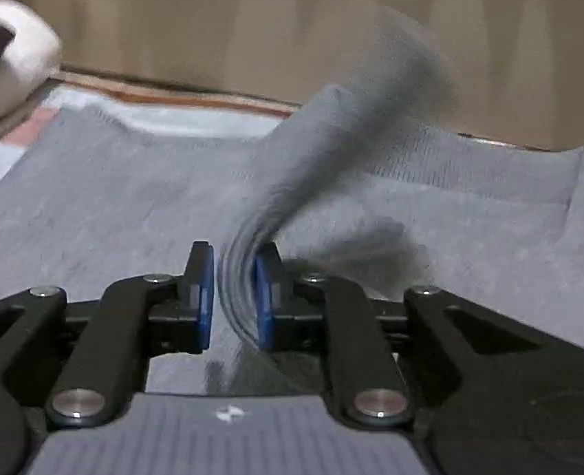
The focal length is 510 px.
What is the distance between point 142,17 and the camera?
42.5 centimetres

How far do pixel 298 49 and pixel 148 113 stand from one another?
136 millimetres

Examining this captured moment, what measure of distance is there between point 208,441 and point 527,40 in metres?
0.40

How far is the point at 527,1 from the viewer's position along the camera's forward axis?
342mm

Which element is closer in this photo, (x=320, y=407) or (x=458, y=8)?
(x=320, y=407)

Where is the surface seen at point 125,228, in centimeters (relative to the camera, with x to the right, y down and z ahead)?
(-8.7, -0.4, 26.5)

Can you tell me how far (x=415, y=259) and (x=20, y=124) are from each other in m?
0.30

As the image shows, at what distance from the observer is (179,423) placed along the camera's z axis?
0.210ft

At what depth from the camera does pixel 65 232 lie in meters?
0.25

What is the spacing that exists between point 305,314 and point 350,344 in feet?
0.06

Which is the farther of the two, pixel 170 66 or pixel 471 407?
pixel 170 66

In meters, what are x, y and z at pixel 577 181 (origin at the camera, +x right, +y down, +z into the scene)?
(0.204, -0.031, 0.326)

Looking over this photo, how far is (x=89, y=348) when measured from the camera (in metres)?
0.08

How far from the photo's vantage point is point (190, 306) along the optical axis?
0.10 metres

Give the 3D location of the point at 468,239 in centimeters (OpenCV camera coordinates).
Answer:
(10.4, 0.4, 29.4)

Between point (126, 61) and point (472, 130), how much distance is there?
325 millimetres

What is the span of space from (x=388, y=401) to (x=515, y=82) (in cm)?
38.6

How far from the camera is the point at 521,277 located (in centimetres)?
27.3

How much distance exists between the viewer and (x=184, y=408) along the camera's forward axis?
6.7 centimetres

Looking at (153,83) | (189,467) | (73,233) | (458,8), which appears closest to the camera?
(189,467)

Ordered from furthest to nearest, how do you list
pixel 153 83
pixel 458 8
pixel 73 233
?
1. pixel 153 83
2. pixel 458 8
3. pixel 73 233

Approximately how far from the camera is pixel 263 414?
0.07 metres
